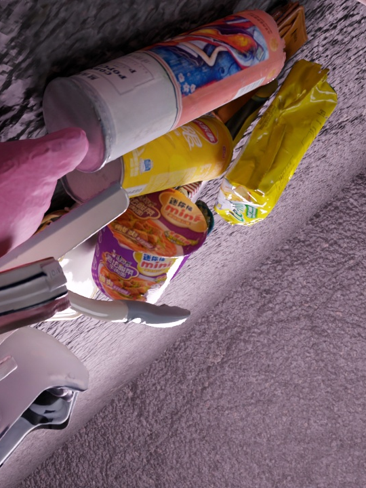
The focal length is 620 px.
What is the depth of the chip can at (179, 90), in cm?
50.1
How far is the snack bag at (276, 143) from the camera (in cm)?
73.9
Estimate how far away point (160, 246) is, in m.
0.595
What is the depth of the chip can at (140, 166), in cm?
60.4
